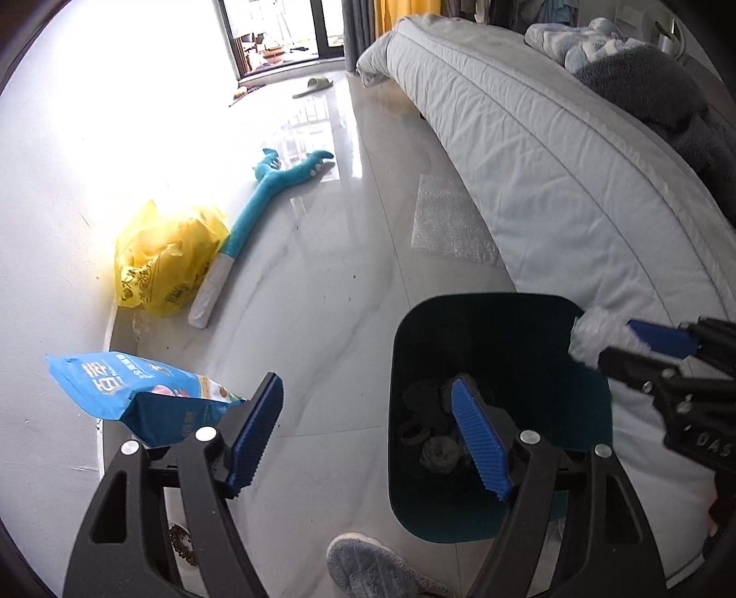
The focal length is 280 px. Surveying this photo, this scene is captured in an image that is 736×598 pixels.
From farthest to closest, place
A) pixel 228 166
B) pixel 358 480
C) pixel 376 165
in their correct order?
1. pixel 228 166
2. pixel 376 165
3. pixel 358 480

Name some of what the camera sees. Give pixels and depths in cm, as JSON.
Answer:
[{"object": "slipper", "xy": [318, 85], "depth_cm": 116.9}, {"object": "blue snack bag", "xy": [147, 396], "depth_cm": 25.2}, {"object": "dark teal trash bin", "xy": [529, 322], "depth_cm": 27.4}, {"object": "yellow plastic bag", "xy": [170, 258], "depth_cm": 50.5}, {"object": "bed", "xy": [575, 161], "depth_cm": 20.7}, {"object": "teal plush toy", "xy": [258, 207], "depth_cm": 70.2}]

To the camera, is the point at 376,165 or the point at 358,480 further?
the point at 376,165

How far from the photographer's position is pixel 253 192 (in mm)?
715

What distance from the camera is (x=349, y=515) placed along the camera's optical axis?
1.283 ft

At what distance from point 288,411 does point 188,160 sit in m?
1.059

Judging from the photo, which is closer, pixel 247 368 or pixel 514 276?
pixel 514 276

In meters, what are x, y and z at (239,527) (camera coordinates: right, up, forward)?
(-0.242, -0.427, 0.375)

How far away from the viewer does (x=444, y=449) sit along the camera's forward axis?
39.5 cm

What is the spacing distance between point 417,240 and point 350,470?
0.507 metres

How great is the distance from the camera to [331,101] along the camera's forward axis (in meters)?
1.083

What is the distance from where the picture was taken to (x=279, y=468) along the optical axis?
0.437m

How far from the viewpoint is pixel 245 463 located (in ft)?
0.232

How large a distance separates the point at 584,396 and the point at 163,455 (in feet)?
1.152

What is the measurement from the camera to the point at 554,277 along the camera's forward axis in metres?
0.273

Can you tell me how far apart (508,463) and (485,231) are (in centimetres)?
67.0

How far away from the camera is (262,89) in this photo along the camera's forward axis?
52.05 inches

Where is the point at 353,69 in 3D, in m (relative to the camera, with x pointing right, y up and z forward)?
(-0.078, 1.426, 1.272)
